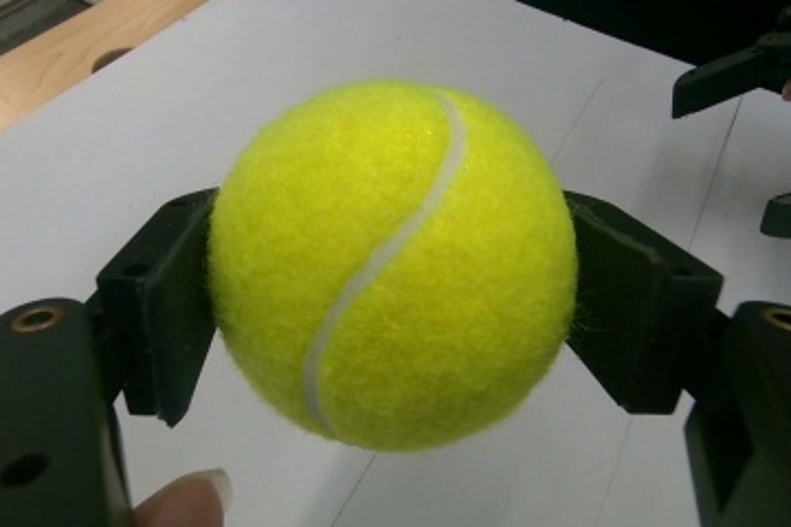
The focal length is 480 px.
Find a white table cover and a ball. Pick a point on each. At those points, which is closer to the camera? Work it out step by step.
White table cover: pixel (51, 187), depth ~ 27.6 cm
Ball: pixel (392, 264), depth ~ 7.3 cm
Compare the depths: 7.3 < 27.6
Closer to the camera: ball
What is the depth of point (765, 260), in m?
0.28
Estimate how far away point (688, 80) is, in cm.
25.6
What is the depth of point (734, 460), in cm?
6.7
